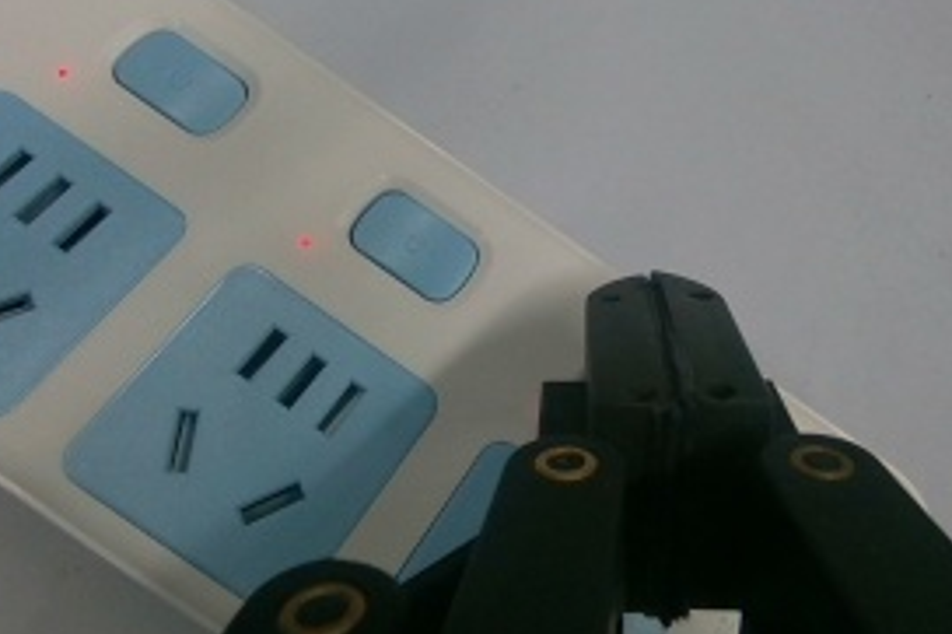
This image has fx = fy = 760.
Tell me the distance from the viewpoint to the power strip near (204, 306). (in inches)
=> 4.0 inches.
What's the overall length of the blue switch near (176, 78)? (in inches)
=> 0.7 inches.
